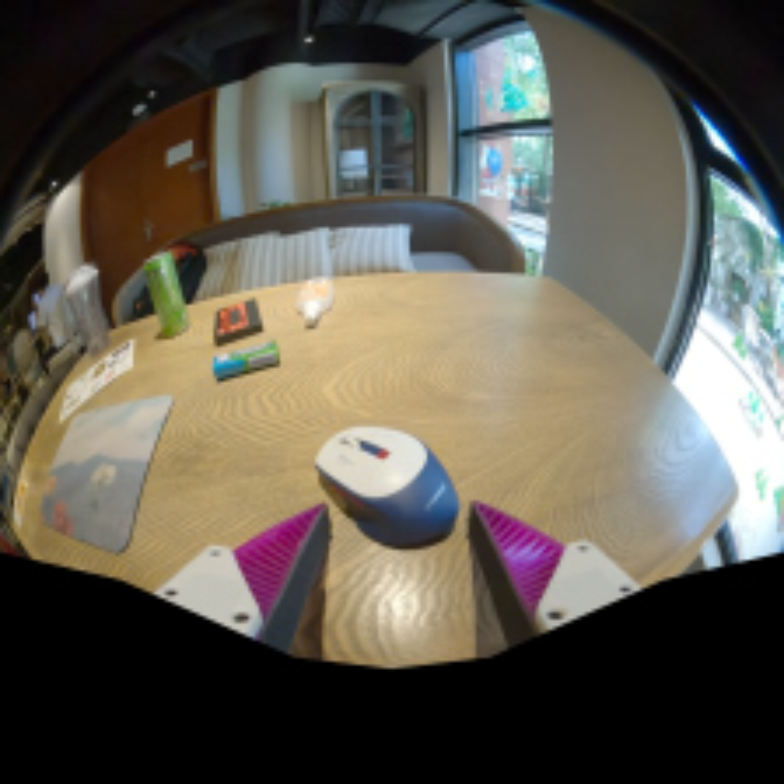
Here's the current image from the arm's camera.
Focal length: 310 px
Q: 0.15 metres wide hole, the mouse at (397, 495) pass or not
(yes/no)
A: Yes
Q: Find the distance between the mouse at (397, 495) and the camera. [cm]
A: 17.5
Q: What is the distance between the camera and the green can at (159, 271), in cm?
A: 35.8
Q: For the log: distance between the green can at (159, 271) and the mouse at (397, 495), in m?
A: 0.497
